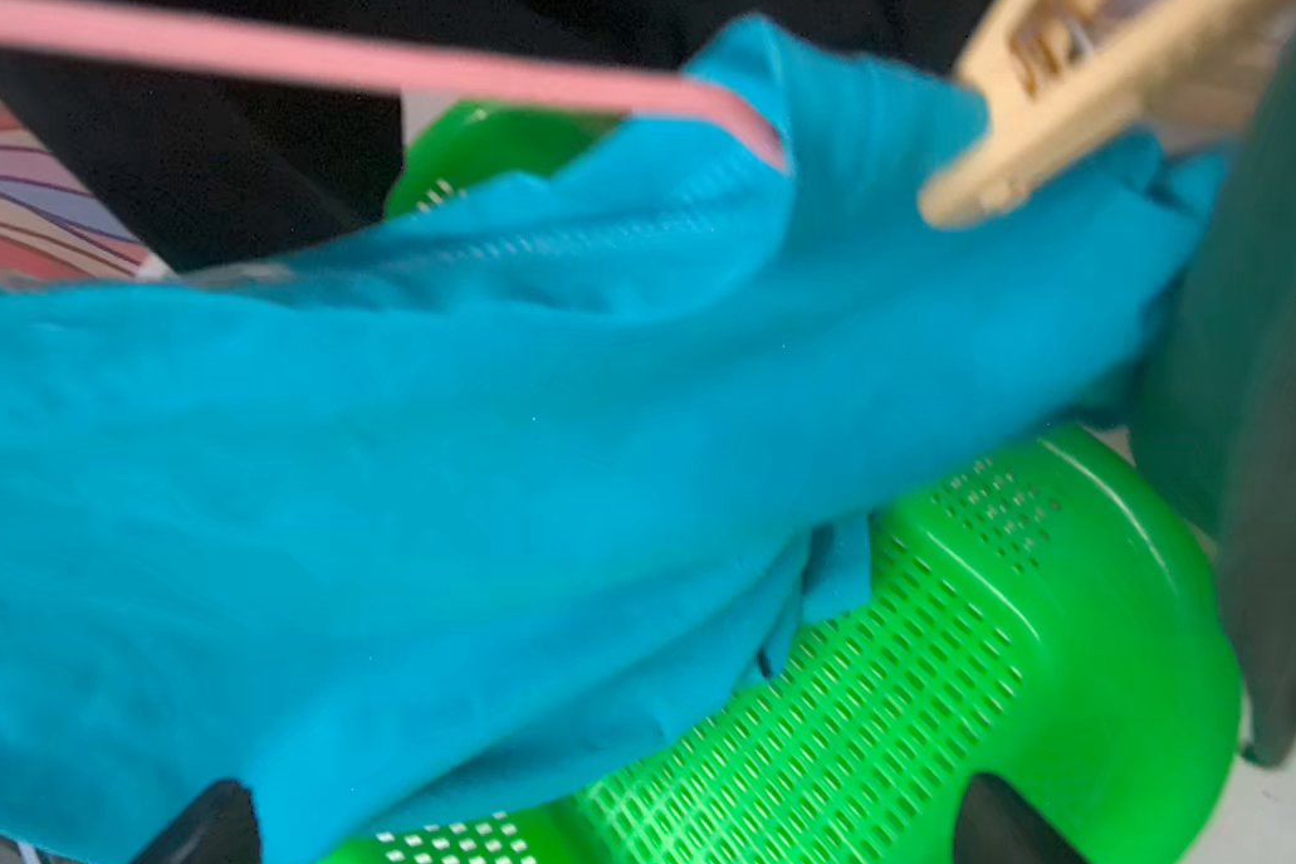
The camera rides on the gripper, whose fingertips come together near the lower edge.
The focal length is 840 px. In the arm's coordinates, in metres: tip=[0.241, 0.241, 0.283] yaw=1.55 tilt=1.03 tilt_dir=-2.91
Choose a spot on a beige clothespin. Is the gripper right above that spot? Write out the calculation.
Beige clothespin: at (1066, 83)
Going straight down, the gripper lands at: (896, 850)
Error right in the picture ~ 0.068 m
Error up in the picture ~ 0.090 m
Picture right, in the arm's axes = (cos(yaw), sin(yaw)) = (cos(1.55), sin(1.55)) = (0.021, 1.000)
Picture up, in the arm's axes = (-sin(yaw), cos(yaw)) = (-1.000, 0.021)
Move = error right * picture right + error up * picture up = 0.068 * (0.021, 1.000) + 0.090 * (-1.000, 0.021) = (-0.089, 0.070) m
Goal = tip + move = (0.241, 0.241) + (-0.089, 0.070) = (0.152, 0.311) m
Length of the move = sqrt((-0.089)**2 + 0.070**2) = 0.113 m
Lined up (within 0.02 m)? 0.113 >= 0.02, so no
